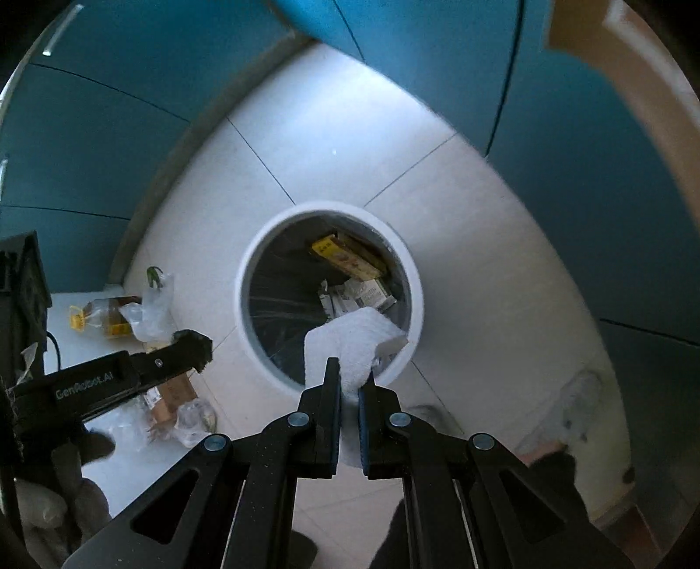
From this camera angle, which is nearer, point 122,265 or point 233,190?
point 233,190

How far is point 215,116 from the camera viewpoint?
0.642 metres

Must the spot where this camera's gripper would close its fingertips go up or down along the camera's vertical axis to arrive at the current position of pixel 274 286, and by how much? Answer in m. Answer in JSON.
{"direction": "up", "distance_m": 0.048}

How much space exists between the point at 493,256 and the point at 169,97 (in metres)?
0.888

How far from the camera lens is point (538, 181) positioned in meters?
0.284

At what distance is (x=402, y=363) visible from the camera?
0.279 metres

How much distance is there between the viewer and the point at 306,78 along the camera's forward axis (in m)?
0.576

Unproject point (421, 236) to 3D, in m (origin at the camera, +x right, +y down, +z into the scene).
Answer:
(0.144, -0.112, 0.508)

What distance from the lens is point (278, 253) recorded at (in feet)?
1.228

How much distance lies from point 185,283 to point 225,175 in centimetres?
35.4

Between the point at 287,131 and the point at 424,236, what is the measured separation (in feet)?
1.452

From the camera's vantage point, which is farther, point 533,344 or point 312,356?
point 533,344

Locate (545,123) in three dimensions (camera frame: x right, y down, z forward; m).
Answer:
(0.207, -0.177, 0.183)

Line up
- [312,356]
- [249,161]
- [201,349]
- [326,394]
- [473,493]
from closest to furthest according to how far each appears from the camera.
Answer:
[473,493] < [326,394] < [312,356] < [201,349] < [249,161]

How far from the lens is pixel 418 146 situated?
49.7 centimetres

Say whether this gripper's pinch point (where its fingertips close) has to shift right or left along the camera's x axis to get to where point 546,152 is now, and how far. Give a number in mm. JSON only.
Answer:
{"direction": "right", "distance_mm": 232}

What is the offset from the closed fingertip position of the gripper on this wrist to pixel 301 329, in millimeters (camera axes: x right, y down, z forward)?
(-75, 22, 305)

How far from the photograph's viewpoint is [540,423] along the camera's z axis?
415 millimetres

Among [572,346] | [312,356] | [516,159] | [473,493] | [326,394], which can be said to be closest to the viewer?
[473,493]

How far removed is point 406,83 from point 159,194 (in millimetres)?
855

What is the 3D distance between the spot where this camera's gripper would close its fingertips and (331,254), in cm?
29.4

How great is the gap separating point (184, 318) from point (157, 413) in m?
0.334

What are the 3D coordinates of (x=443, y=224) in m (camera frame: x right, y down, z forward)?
(0.186, -0.134, 0.491)

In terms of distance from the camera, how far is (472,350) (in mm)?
480

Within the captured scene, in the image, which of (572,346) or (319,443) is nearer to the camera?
(319,443)

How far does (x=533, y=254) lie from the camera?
0.430 m

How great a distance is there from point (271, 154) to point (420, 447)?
721 millimetres
